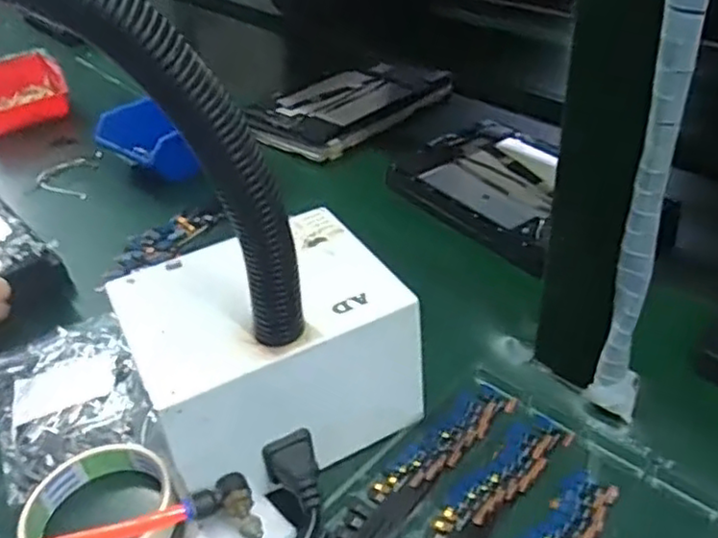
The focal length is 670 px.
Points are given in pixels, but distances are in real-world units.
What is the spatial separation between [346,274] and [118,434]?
0.197 m

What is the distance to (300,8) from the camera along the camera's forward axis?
3.892ft

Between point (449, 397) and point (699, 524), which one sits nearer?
point (699, 524)

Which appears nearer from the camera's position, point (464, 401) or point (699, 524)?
point (699, 524)

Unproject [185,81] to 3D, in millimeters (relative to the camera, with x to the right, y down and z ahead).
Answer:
(-72, -77, 275)

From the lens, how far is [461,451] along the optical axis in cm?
41.8

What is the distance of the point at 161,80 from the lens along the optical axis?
0.901 ft

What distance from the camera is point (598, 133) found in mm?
346

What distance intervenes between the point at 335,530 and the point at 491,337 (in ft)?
0.607

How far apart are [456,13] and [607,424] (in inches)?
35.80

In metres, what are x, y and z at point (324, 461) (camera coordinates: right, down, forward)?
(-0.021, 0.117, 0.407)

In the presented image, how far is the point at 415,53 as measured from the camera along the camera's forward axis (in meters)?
1.192

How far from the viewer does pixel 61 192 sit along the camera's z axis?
0.743 metres

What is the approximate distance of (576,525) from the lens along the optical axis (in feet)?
1.217

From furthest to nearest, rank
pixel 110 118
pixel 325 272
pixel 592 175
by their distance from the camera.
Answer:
1. pixel 110 118
2. pixel 325 272
3. pixel 592 175

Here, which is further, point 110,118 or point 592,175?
point 110,118

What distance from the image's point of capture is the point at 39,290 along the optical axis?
587mm

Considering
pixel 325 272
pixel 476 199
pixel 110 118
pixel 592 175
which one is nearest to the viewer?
pixel 592 175

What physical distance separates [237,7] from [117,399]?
1.362 m

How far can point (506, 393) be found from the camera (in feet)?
1.476

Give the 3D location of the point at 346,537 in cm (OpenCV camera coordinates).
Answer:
(-0.7, 15.0, 37.6)

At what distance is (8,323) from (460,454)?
37.3 cm

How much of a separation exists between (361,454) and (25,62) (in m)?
0.829
